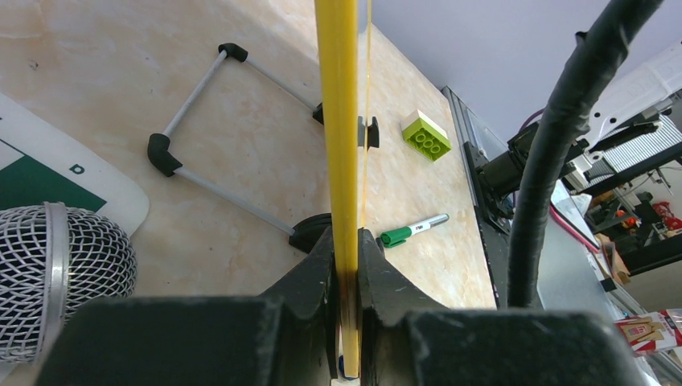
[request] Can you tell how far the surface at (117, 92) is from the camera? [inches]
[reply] 8.0 in
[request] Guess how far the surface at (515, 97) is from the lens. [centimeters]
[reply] 81.4 cm
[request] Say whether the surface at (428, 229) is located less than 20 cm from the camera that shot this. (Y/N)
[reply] N
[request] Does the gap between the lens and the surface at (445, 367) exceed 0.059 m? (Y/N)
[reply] N
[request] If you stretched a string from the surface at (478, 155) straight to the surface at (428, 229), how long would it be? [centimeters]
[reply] 32.0 cm
